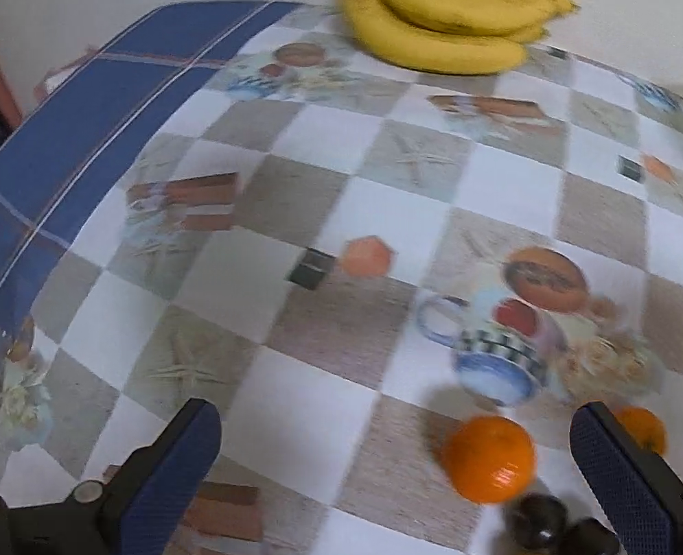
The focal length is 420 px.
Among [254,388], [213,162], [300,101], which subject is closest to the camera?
[254,388]

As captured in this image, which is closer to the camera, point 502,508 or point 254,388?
point 502,508

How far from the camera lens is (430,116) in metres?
0.296

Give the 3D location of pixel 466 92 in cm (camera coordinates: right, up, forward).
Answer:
(9.9, 15.3, 31.2)

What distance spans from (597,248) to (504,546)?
7.16 inches

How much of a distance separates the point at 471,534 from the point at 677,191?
0.283 m

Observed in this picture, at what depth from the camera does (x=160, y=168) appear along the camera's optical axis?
29.8 cm

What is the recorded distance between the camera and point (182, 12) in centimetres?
46.8

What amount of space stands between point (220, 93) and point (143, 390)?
256 millimetres

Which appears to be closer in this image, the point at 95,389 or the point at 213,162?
the point at 95,389

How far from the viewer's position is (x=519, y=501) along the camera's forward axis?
15.6 centimetres

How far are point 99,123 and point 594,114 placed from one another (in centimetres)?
45.8

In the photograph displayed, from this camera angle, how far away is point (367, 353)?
0.212m

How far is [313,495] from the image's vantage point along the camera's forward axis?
0.588ft

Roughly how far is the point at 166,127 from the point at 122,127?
0.188 feet

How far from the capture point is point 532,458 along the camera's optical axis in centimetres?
15.3

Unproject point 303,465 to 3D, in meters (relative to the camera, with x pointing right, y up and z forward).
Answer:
(-0.020, -0.089, 0.187)

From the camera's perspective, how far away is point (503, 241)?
23.6 cm

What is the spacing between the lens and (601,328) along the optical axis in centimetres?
20.2

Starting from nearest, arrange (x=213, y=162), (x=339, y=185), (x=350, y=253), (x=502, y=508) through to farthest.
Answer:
1. (x=502, y=508)
2. (x=350, y=253)
3. (x=339, y=185)
4. (x=213, y=162)

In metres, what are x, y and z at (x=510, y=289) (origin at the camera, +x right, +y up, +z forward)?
(0.093, -0.007, 0.221)

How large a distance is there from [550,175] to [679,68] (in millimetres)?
249

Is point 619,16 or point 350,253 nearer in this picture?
point 350,253
